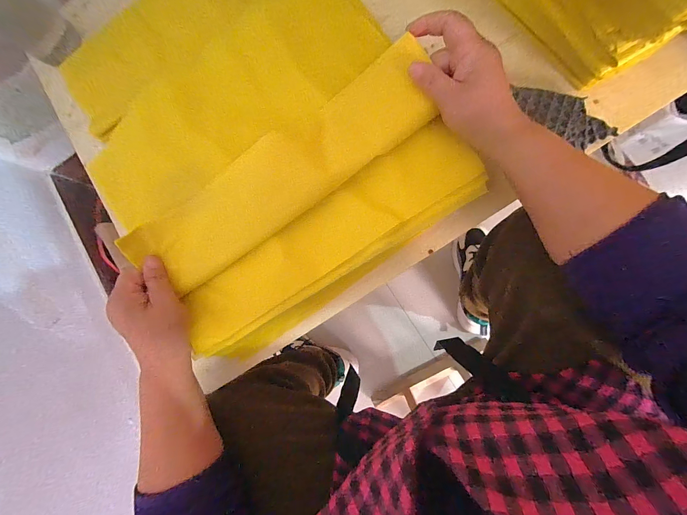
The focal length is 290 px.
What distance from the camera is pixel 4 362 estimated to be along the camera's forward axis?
499 millimetres

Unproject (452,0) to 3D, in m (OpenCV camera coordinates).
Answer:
(0.142, -0.333, 0.375)

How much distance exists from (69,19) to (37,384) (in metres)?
0.641

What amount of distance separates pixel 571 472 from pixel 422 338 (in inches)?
22.94

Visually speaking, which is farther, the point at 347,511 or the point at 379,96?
the point at 379,96

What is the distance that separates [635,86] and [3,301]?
1025mm

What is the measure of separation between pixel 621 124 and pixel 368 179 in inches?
12.45

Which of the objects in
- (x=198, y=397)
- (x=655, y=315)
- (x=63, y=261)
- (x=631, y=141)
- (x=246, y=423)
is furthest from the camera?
(x=63, y=261)

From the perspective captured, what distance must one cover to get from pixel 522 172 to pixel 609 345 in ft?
0.556

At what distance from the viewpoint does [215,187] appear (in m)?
0.304

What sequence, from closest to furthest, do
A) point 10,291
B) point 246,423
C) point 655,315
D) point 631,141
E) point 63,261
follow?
point 655,315 → point 246,423 → point 10,291 → point 631,141 → point 63,261

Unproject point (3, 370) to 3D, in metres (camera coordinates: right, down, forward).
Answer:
(-0.578, 0.193, 0.493)

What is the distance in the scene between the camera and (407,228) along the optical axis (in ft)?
0.964

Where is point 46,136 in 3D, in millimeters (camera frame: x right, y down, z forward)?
(-764, -310, 745)

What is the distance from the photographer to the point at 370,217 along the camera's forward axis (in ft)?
0.953

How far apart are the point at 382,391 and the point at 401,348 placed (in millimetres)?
120

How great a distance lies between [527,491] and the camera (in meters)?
0.153

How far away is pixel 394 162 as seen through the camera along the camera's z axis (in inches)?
11.32

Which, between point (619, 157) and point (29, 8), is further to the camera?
point (619, 157)

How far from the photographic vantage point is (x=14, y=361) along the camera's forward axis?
518 mm

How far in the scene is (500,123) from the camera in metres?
0.257

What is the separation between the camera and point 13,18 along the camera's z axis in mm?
398

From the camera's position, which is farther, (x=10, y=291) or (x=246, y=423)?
(x=10, y=291)
